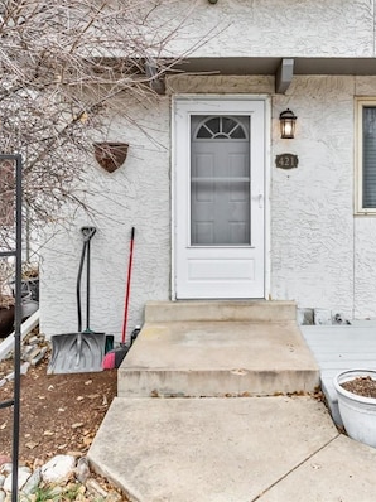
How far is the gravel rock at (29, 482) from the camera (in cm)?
263.7
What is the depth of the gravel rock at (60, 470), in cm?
274.4
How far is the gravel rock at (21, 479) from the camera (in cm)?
271.7
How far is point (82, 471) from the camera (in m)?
2.70
